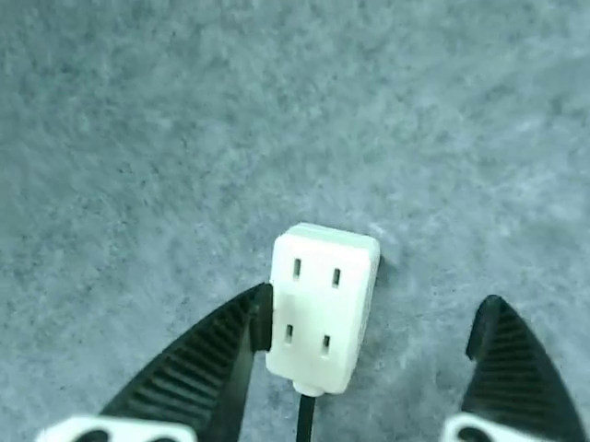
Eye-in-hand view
Find the distance between point (511, 232) and the camera. A rough figure will do.
5 inches or so.
what is distance of point (427, 136) to the camera
A rough figure will do.
Roughly 5 inches from the viewpoint.
Roughly how far is point (506, 130) from point (334, 395) in the actual scene? A rough figure will do.
Approximately 4 inches.
Given 5 inches, is point (171, 224) nearer the camera than that? (yes/no)
No
Depth estimate for point (405, 378), please. A rough figure will do.
It's roughly 6 inches from the lens.
Give the depth of point (334, 395) relative to the camera. A rough figure will do.
Somewhere near 6 inches.
